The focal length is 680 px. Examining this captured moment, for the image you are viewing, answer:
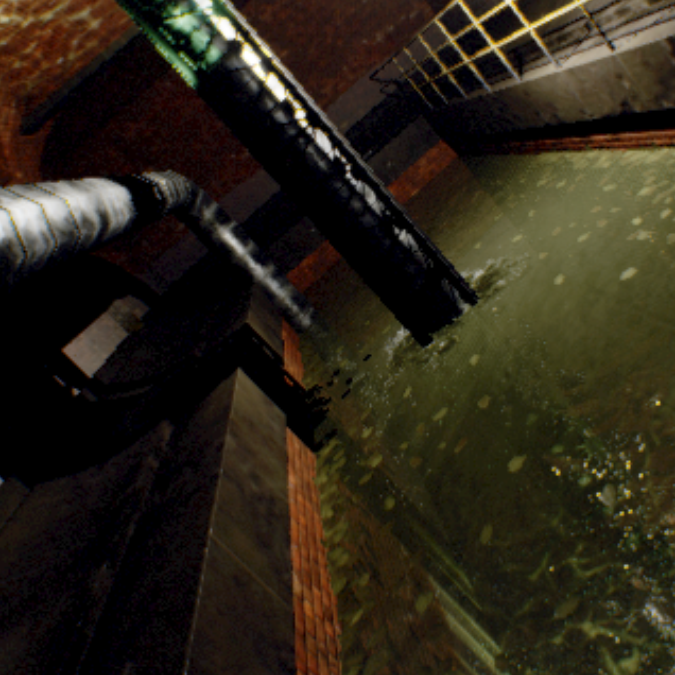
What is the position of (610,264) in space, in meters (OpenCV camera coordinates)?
(4.61, -1.26, 11.09)

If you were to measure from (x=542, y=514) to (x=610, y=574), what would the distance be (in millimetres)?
1594

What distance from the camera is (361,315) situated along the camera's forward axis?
1521cm

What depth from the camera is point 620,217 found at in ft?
29.7

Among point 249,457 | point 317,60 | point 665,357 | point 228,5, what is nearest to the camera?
point 249,457

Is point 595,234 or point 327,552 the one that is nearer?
point 327,552

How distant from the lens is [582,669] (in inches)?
290

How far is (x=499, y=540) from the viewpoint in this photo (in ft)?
32.0

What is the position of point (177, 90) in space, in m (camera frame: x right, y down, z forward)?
(-3.77, -5.89, 15.74)

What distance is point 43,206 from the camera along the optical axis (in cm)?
408

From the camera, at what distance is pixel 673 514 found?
8426mm

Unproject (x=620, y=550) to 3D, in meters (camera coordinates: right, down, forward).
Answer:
(3.53, 2.59, 8.57)

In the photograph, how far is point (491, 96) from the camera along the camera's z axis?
953 centimetres

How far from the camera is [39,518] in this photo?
6.16 m

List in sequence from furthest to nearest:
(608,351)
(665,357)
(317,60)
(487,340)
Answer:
1. (317,60)
2. (608,351)
3. (665,357)
4. (487,340)

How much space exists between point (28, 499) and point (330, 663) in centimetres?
365

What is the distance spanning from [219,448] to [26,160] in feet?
28.5

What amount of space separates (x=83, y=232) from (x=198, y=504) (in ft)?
6.47

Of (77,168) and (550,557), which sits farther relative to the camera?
(77,168)

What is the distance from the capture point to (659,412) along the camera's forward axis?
9.67 metres

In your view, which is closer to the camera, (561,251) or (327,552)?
(327,552)

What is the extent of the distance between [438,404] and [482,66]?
695 centimetres

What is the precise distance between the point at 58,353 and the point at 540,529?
23.0 ft
